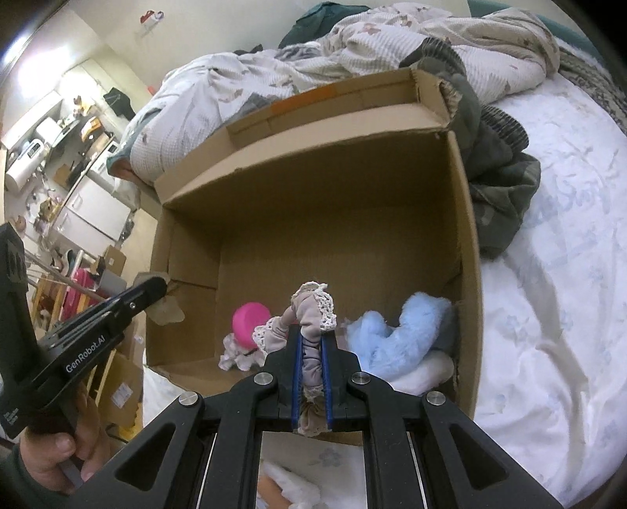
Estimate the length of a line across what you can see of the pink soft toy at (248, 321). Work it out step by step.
Actual size ≈ 4.7 cm
Opposite edges: (238, 344), (258, 302)
Apparent size = √((258 - 238)² + (344 - 302)²) = 47 px
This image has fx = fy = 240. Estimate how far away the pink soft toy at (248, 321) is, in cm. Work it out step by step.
Depth = focal length · actual size / apparent size = 240 · 4.7 / 47 = 24.0 cm
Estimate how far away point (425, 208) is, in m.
0.206
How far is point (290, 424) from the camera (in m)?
0.065
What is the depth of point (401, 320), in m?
0.147
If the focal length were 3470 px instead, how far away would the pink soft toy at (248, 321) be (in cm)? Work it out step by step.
Depth = focal length · actual size / apparent size = 3470 · 4.7 / 47 = 347.0 cm
